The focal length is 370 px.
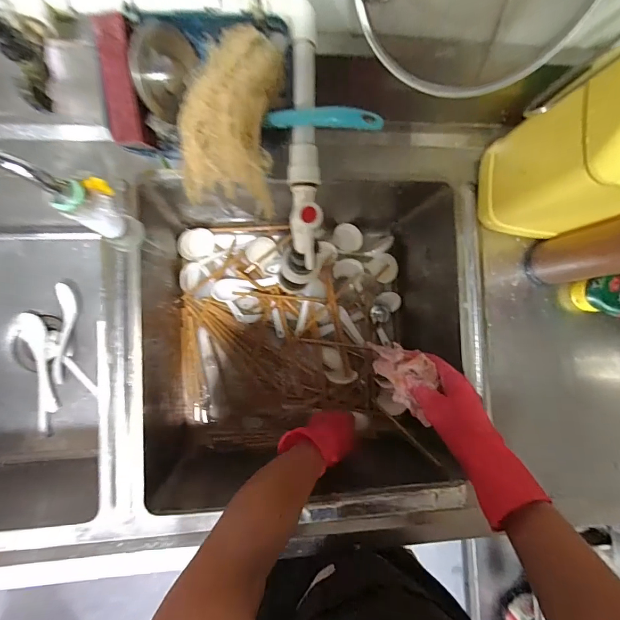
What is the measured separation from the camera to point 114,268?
0.504 m

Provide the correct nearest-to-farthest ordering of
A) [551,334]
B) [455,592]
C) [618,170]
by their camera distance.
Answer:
[618,170] < [551,334] < [455,592]

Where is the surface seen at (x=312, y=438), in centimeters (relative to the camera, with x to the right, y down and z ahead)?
(0.4, 19.1, 55.5)

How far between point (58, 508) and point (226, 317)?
1.699 feet

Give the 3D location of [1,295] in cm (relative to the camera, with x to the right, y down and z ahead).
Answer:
(-64.3, -3.1, 78.1)

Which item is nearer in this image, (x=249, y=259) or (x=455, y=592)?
(x=249, y=259)

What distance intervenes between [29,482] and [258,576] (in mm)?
667

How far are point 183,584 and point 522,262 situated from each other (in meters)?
0.586

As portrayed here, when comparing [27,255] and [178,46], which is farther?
[27,255]

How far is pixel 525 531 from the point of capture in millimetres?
380

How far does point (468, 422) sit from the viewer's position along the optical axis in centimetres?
43.8

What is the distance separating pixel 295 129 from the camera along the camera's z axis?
372 millimetres

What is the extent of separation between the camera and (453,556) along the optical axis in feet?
4.624

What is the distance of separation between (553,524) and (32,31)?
670 millimetres

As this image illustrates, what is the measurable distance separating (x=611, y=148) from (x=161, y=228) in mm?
628

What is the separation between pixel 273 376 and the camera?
0.783 meters

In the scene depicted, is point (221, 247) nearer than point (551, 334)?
No

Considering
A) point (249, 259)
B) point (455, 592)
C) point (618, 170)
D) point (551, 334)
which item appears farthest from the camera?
point (455, 592)

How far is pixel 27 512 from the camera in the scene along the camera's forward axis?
2.436ft

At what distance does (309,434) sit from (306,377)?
21.9 cm

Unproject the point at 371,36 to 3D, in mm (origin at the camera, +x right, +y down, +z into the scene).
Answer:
(53, -236, 323)

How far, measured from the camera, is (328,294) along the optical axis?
2.627 ft

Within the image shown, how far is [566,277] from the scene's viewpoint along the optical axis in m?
0.508
